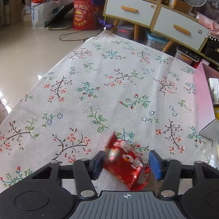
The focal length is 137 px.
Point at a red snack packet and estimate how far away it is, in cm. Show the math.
Pixel: (127, 167)
Edges: (114, 176), (136, 151)
Size in pixels = √((136 − 114)² + (176 − 151)²) = 33 px
Actual size ≈ 3.4 cm
Distance = focal length × actual size / size in pixels = 137 × 3.4 / 33 = 14.1 cm
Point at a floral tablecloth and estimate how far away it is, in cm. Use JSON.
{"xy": [100, 96], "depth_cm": 21.1}
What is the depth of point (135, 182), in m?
0.128
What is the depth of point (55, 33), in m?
0.899
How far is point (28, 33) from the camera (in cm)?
87.4
